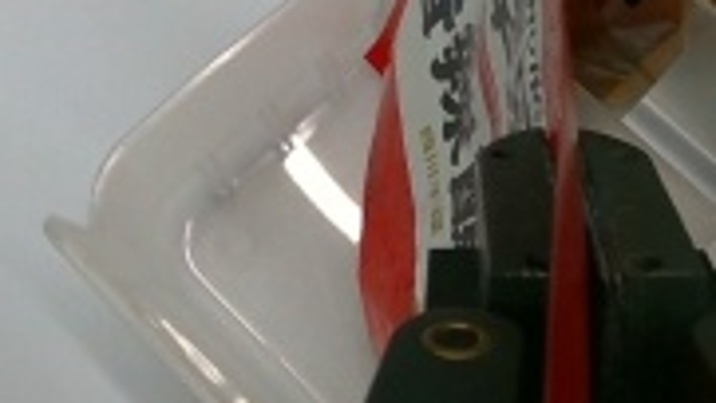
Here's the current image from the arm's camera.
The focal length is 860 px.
Compute the depth of pixel column 342, row 183 in camera coordinates. [cm] Just the number.
=> 29
Camera distance of pixel column 583, row 215? [cm] Just the number.
=> 9
what is distance of pixel column 227, row 120 to the camera
[cm] Just the number.
=> 28
From where this photo was taken, how far away is pixel column 682, row 156? [cm] Just the number.
=> 28
Distance of pixel column 583, row 215 relative to pixel column 215, row 254? [cm] Just the number.
=> 20
What depth would a depth sensor at the camera report for pixel column 215, row 254? [cm] Just the number.
=> 28
